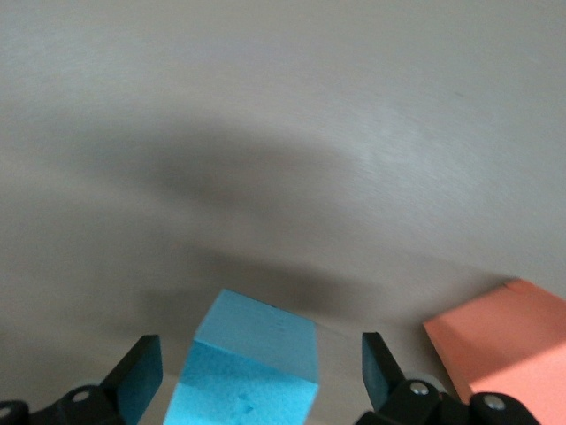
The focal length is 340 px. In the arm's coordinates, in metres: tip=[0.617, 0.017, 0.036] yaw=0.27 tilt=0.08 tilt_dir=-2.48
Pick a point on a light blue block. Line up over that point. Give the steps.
Light blue block: at (252, 368)
Going straight down, the gripper lands at: (262, 338)
Gap right in the picture: about -0.001 m
Gap up in the picture: about -0.002 m
Picture right, in the arm's axes = (cos(yaw), sin(yaw)) = (cos(0.27), sin(0.27)) = (0.964, 0.267)
Picture up, in the arm's axes = (-sin(yaw), cos(yaw)) = (-0.267, 0.964)
Move = gap right * picture right + gap up * picture up = -0.001 * (0.964, 0.267) + (-0.002) * (-0.267, 0.964) = (0.000, -0.002) m
Target = tip + move = (0.617, 0.017) + (0.000, -0.002) = (0.617, 0.015) m
Distance to move = sqrt(0.000^2 + (-0.002)^2) = 0.002 m
Lined up already (within 0.02 m)? 0.002 < 0.02, so yes
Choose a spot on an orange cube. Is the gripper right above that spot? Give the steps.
Orange cube: at (504, 342)
Going straight down, the gripper lands at: (262, 338)
Gap right in the picture: about 0.112 m
Gap up in the picture: about 0.000 m
Picture right, in the arm's axes = (cos(yaw), sin(yaw)) = (cos(0.27), sin(0.27)) = (0.964, 0.267)
Picture up, in the arm's axes = (-sin(yaw), cos(yaw)) = (-0.267, 0.964)
Move = gap right * picture right + gap up * picture up = 0.112 * (0.964, 0.267) + 0.000 * (-0.267, 0.964) = (0.108, 0.030) m
Target = tip + move = (0.617, 0.017) + (0.108, 0.030) = (0.725, 0.047) m
Distance to move = sqrt(0.108^2 + 0.030^2) = 0.112 m
Lined up (within 0.02 m)? 0.112 >= 0.02, so no
